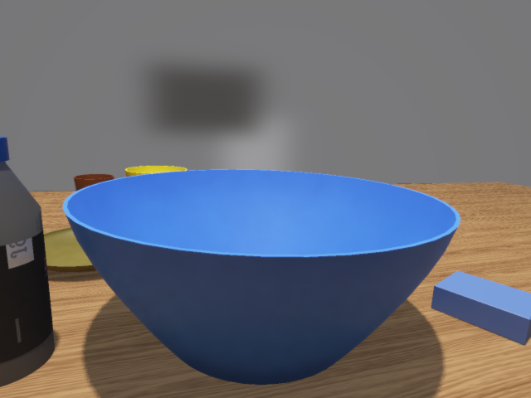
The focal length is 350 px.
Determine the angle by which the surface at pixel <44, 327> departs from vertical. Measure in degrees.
0 degrees
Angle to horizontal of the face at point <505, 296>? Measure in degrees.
0 degrees
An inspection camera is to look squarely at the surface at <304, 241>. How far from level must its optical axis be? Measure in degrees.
32 degrees
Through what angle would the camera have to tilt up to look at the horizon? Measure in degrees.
12 degrees
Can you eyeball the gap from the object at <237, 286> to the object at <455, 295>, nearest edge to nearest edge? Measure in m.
0.056 meters
